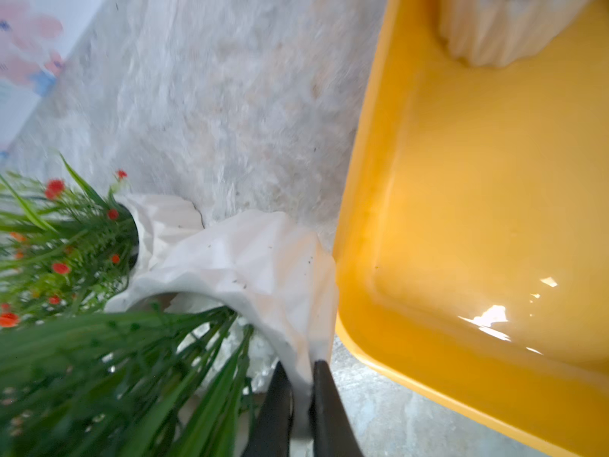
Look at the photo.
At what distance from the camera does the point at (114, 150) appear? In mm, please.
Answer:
approx. 401 mm
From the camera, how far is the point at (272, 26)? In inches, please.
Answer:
approx. 11.4 in
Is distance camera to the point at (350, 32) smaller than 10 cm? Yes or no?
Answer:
no
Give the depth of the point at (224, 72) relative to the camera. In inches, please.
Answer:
approx. 12.5 in
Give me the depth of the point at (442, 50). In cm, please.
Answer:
approx. 22.5 cm
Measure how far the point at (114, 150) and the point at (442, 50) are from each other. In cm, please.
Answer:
approx. 45.2 cm
